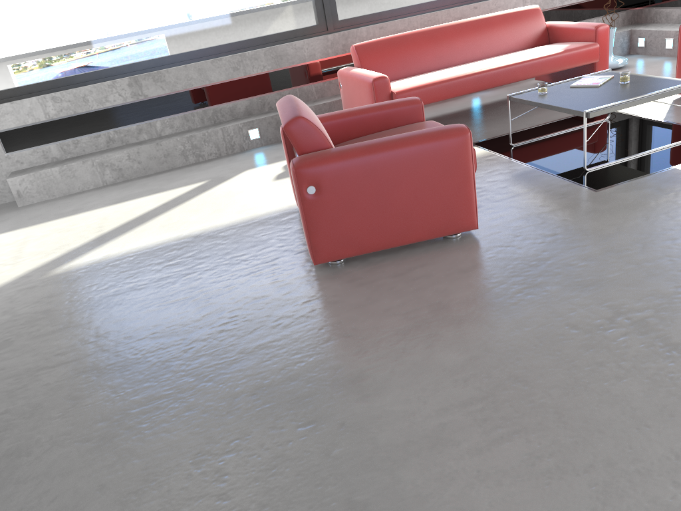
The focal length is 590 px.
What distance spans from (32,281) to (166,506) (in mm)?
2664

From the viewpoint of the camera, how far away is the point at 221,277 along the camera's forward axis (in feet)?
12.0

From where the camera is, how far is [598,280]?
9.47 ft

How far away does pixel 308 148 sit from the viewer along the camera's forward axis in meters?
3.38

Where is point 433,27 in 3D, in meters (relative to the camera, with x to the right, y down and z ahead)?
(0.99, -2.41, 6.25)

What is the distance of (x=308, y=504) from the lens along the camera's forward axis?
1953mm

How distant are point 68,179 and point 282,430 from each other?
4737 mm

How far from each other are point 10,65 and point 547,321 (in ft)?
18.9

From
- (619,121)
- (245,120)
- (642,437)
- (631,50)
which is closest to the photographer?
(642,437)

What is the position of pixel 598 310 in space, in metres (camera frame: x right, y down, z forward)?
(1.16, 0.25, 2.66)

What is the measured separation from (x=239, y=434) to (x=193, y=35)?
5.19 metres

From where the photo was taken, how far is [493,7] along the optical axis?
715 centimetres

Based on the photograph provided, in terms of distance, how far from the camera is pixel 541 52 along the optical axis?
585 centimetres

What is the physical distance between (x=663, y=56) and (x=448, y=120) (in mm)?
3130

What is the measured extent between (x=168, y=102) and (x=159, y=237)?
8.05ft

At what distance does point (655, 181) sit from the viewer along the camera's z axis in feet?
12.6

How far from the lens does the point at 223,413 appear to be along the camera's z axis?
2455 mm

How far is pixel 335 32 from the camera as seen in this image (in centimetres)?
671

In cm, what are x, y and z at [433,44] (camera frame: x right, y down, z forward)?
(98, -221, 620)

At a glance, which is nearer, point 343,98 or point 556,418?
point 556,418

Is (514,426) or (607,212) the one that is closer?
(514,426)

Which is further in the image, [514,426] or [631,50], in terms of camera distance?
[631,50]

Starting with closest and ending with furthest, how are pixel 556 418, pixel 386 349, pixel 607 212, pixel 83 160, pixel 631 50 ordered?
1. pixel 556 418
2. pixel 386 349
3. pixel 607 212
4. pixel 83 160
5. pixel 631 50
